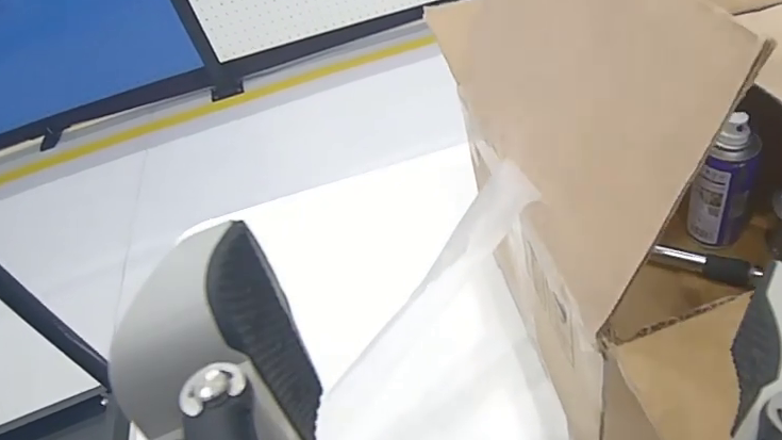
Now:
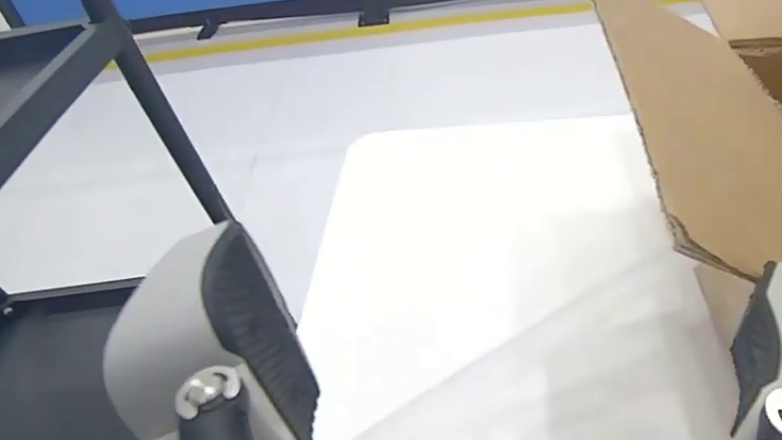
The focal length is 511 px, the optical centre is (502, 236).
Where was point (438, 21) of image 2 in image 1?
[296, 79]
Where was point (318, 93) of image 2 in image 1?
[185, 177]
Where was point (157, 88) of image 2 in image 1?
out of view
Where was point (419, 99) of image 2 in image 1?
[291, 161]
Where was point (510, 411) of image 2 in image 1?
out of view
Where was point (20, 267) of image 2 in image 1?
out of view
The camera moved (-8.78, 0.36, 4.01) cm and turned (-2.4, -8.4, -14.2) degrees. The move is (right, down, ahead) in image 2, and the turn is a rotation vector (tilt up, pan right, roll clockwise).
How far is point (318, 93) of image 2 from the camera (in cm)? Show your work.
Match in image 1: (185, 177)
Lens distortion: too large to triangulate
Depth: about 177.2 cm
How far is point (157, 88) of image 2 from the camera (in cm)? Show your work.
Match in image 1: out of view, so can't triangulate
Depth: about 49.1 cm
